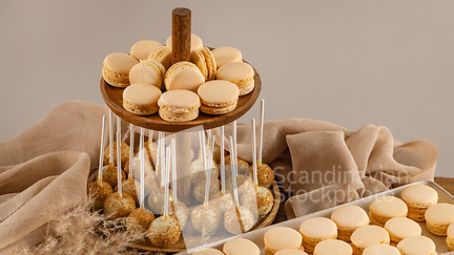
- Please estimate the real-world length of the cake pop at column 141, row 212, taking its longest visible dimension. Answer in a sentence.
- From one end to the other, the cake pop at column 141, row 212 is roughly 4.8 inches.
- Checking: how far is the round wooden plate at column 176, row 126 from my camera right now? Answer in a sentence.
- Relative to the camera, the round wooden plate at column 176, row 126 sits at a depth of 38.2 inches.
